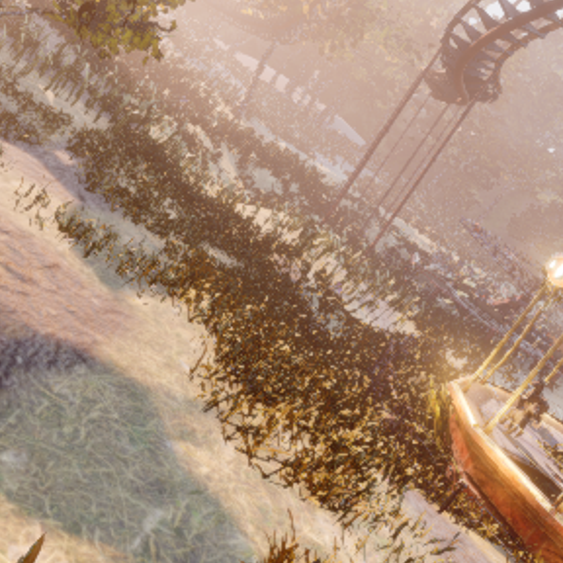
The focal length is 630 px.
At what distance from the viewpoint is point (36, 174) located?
11059mm

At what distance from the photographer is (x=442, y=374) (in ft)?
69.1

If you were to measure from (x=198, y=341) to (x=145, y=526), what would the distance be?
3770 mm

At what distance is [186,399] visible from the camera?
7830 millimetres

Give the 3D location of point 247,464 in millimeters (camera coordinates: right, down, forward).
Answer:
(-454, 2024, 7505)

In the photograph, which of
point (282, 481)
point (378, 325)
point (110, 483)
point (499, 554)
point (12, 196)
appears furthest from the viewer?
point (378, 325)

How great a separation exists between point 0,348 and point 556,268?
38.0 ft

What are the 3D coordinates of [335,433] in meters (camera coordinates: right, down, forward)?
(0.67, 2.04, 9.32)

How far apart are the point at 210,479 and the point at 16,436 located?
2136mm

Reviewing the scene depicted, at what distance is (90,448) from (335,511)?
305cm

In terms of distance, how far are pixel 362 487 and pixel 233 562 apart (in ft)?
10.3

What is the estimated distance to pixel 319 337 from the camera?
17337 mm

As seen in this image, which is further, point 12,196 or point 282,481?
point 12,196

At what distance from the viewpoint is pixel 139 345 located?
324 inches

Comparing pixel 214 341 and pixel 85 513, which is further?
pixel 214 341

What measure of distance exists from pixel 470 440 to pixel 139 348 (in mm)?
8396

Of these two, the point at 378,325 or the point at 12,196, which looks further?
the point at 378,325

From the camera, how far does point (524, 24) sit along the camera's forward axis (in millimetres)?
18959

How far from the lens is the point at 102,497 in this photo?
18.5ft

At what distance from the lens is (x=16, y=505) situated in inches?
196

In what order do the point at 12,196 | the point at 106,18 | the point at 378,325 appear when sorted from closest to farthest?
the point at 106,18 < the point at 12,196 < the point at 378,325

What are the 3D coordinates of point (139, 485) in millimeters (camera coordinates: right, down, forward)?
(-1372, 1868, 6056)

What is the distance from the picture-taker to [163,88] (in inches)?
1277
